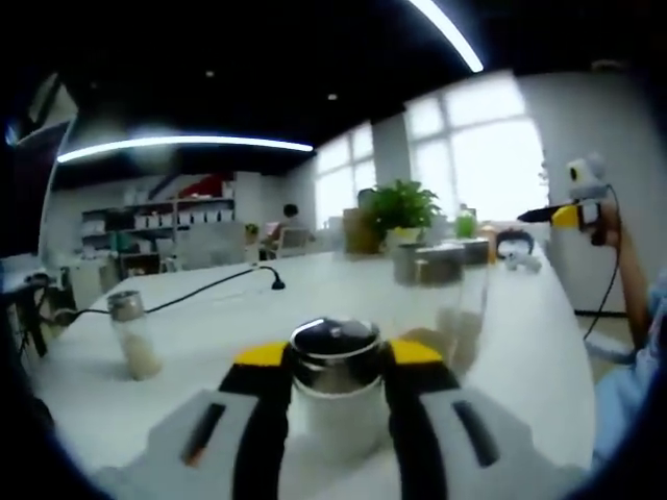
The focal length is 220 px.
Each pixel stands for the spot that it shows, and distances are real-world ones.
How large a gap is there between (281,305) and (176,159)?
5.303 metres

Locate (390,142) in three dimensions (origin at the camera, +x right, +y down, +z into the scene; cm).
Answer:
(72.9, -151.5, 282.3)

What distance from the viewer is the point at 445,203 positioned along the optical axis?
7.731 feet

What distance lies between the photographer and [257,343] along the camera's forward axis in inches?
9.70

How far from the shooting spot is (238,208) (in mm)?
4616

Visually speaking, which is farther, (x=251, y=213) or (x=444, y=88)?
(x=251, y=213)

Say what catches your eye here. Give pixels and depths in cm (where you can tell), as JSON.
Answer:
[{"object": "black cable", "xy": [208, 285]}, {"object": "white table", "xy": [208, 323], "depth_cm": 29.6}, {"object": "seasoning bottle", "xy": [336, 401], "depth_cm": 8.6}]

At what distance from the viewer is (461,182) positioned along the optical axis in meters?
2.162

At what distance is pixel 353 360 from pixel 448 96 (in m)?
3.065

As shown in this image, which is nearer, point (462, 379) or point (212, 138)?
point (462, 379)

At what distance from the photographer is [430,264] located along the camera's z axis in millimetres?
135

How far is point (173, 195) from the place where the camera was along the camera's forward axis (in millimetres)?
3642

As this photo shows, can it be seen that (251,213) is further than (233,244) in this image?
Yes

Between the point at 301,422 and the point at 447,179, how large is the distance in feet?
8.877

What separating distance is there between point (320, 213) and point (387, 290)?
157.29 inches

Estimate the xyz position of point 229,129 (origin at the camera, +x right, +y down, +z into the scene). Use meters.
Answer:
(-1.942, -2.080, 3.088)

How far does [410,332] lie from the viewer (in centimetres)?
14.1

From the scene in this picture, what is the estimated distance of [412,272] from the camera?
5.62 inches
